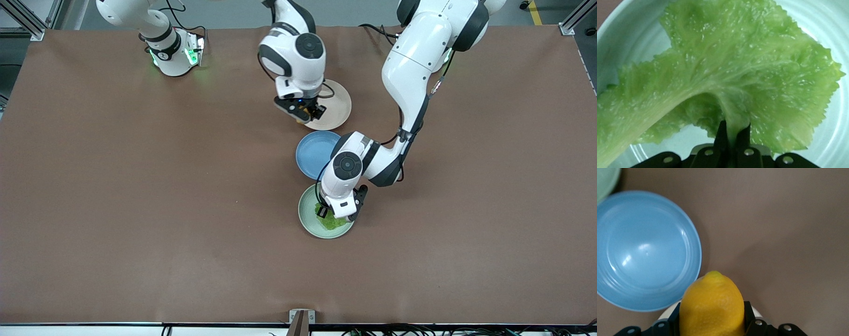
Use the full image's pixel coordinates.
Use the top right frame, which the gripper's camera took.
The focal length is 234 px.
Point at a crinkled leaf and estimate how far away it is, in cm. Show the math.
Location: (734, 53)
Opposite edges: (601, 94), (832, 58)
Size in the image = √((832 − 601)² + (94 − 58)²) = 234 px
Physical size ≈ 13.9 cm
Depth = focal length × physical size / size in the image = 234 × 13.9 / 234 = 13.9 cm
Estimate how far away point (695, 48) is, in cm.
13.3
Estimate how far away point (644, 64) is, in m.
0.136
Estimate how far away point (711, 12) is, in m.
0.134
